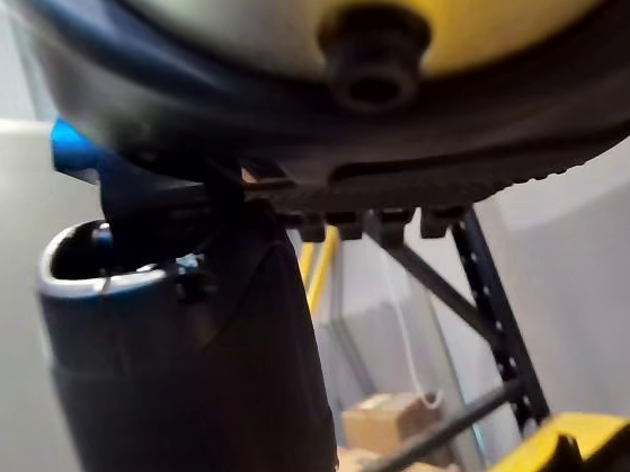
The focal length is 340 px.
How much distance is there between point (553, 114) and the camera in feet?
0.165

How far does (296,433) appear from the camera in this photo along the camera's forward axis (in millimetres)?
72

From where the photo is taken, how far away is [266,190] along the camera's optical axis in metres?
0.071

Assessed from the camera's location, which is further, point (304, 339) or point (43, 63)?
point (304, 339)

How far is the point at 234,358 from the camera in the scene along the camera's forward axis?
6.3cm

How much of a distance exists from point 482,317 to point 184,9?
0.587m

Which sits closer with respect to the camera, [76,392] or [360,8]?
[360,8]

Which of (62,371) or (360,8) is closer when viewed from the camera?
(360,8)

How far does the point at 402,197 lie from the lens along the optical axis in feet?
0.247

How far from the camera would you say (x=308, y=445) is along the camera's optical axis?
0.074 meters

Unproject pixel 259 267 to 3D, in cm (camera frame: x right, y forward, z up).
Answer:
(-1.1, 6.8, -0.6)

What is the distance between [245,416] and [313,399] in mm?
20

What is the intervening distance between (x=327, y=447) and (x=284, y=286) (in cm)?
4.3

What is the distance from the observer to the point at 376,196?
75mm

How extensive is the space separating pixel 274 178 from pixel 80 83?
0.105 feet

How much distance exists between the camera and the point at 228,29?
4.5 cm

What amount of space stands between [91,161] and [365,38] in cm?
5.6

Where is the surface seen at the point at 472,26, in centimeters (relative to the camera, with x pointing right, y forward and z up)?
(2.0, 4.3, 2.6)

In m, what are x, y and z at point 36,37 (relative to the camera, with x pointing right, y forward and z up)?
(-0.038, 0.049, 0.027)

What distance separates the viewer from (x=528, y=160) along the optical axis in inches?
2.37

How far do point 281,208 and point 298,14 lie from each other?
41mm
